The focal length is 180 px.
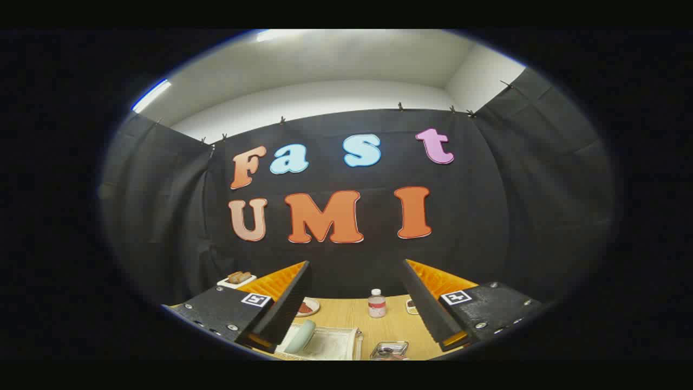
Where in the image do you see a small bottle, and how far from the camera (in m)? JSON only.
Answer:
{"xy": [376, 303], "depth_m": 0.546}

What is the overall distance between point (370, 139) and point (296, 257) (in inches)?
29.95

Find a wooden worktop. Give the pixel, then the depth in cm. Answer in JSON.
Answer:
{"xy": [392, 324], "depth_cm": 51.5}

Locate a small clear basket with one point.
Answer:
(390, 350)

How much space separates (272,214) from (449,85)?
232.8 centimetres

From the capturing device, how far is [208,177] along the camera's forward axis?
871 millimetres

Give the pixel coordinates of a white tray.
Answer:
(226,283)

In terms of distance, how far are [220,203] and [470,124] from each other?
165.5 cm

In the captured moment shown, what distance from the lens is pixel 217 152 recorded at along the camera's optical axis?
94.6cm

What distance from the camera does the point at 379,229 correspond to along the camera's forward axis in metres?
0.776

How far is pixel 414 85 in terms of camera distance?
141.8cm

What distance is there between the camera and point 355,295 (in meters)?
0.747

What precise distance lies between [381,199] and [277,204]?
20.27 inches

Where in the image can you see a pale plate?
[300, 336]

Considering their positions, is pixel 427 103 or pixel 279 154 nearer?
pixel 279 154

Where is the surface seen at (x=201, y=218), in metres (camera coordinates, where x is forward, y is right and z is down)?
(0.778, -0.913, 0.110)

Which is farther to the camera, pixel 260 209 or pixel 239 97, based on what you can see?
pixel 239 97

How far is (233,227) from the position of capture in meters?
0.857

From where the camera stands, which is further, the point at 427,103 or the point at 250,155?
the point at 427,103

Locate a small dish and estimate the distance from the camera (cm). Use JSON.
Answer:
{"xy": [307, 308], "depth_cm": 64.0}

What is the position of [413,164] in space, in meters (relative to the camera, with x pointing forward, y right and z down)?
(0.803, 0.298, -0.209)

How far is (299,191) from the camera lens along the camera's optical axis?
0.838 metres

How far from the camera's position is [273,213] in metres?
0.837
